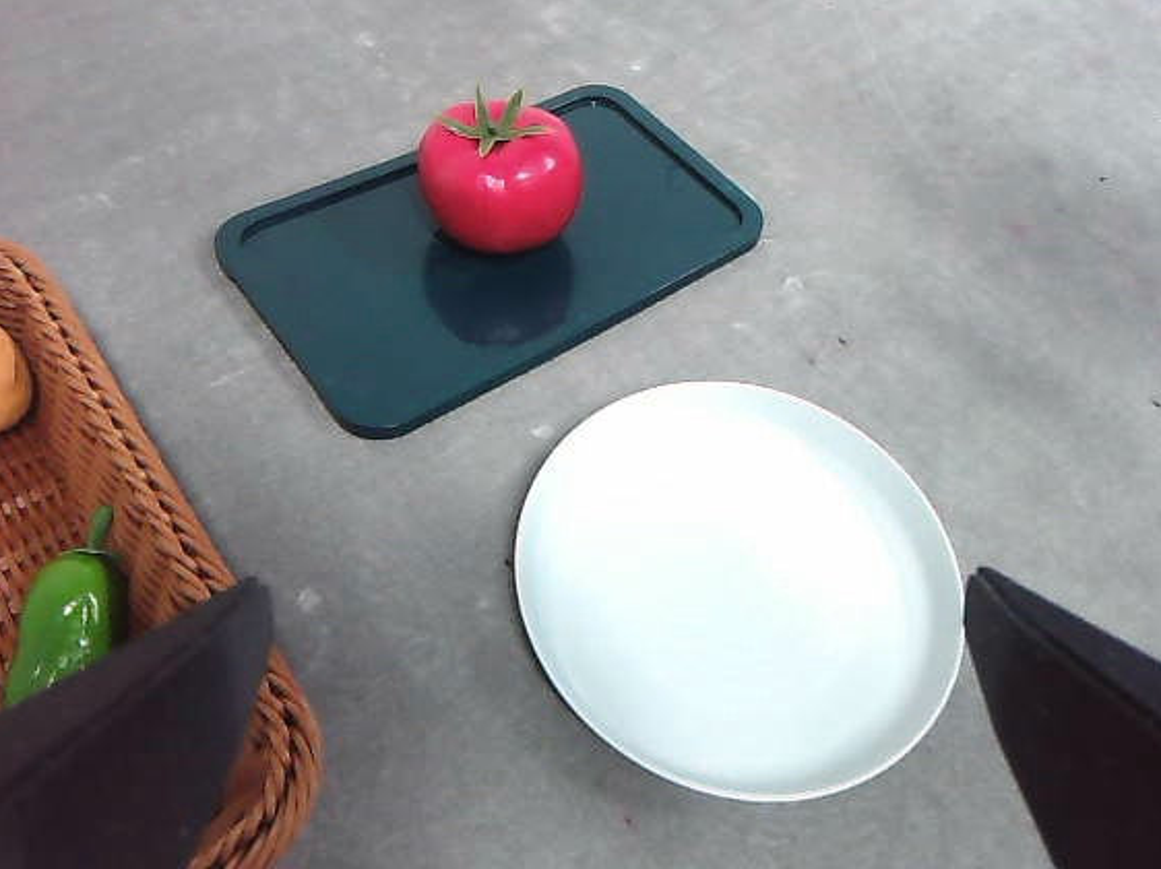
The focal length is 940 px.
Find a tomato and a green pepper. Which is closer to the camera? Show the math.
Tomato: pixel (498, 162), depth ~ 46.7 cm
Green pepper: pixel (77, 605), depth ~ 32.3 cm
Comparison: 32.3 < 46.7
Answer: green pepper
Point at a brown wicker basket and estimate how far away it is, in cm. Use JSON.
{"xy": [81, 455], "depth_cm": 36.1}
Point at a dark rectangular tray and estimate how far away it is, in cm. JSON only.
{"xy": [403, 323], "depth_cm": 46.8}
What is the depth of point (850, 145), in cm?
61.0
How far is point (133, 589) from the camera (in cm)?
34.3
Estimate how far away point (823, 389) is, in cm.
47.6
